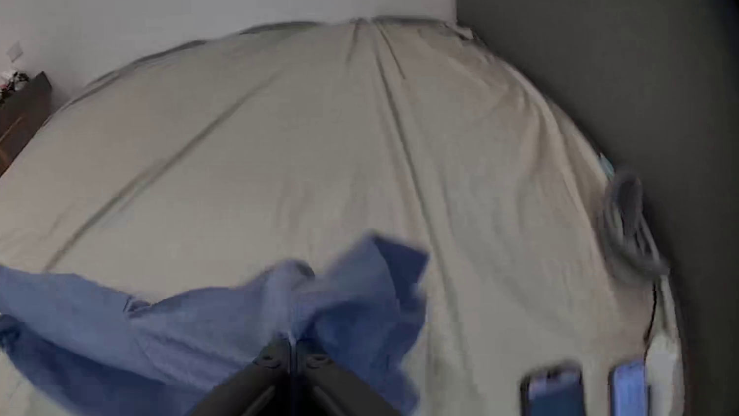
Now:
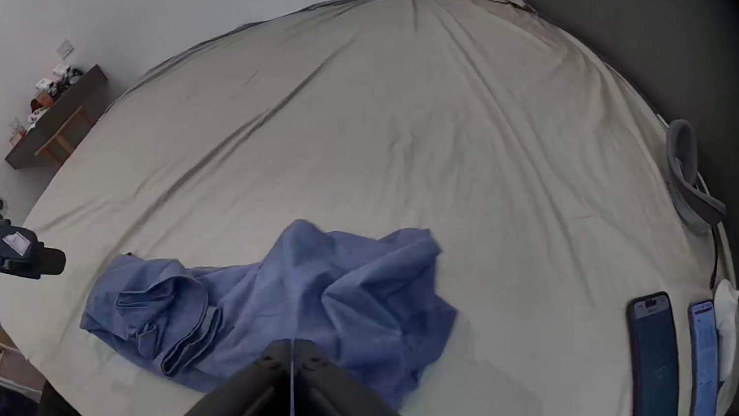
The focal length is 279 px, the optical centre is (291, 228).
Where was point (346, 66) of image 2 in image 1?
[266, 102]
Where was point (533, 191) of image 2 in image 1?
[426, 249]
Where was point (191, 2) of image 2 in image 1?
[139, 16]
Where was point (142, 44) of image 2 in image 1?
[89, 55]
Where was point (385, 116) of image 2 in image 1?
[288, 162]
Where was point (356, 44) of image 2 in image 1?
[283, 77]
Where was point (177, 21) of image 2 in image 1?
[124, 34]
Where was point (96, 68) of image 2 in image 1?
[42, 75]
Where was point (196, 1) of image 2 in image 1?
[144, 16]
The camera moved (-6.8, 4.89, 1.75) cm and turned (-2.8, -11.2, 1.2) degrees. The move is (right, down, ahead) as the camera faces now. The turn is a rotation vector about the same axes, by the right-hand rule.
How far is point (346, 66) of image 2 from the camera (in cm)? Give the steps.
Same point in image 1: (266, 102)
Lens distortion: too large to triangulate
Depth: about 51.9 cm
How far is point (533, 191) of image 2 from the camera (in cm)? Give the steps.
Same point in image 1: (426, 249)
Lens distortion: too large to triangulate
Depth: about 23.5 cm
